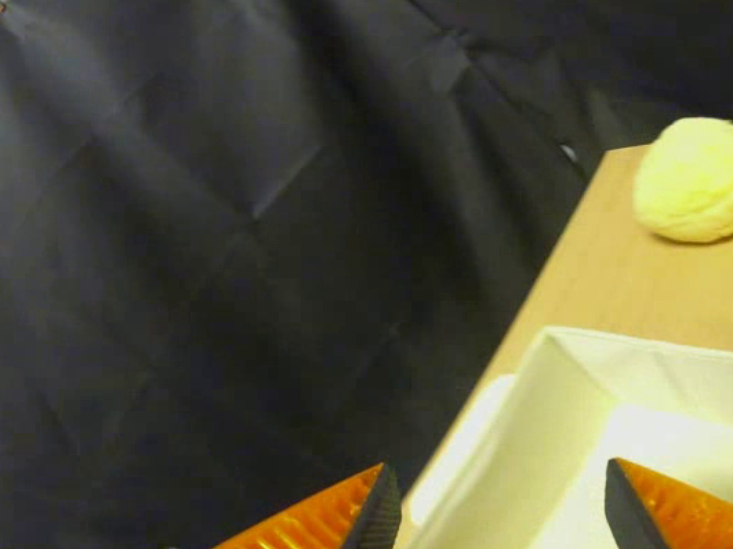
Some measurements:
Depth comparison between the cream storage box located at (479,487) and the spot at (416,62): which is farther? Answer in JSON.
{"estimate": "spot at (416,62)"}
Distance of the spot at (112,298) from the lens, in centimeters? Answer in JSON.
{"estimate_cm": 73.7}
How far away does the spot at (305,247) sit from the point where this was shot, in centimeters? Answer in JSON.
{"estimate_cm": 85.9}
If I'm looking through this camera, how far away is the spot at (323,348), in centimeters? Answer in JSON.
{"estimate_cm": 86.9}
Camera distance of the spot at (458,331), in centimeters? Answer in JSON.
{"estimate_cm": 96.9}
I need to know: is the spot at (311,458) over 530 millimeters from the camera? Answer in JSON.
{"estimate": true}
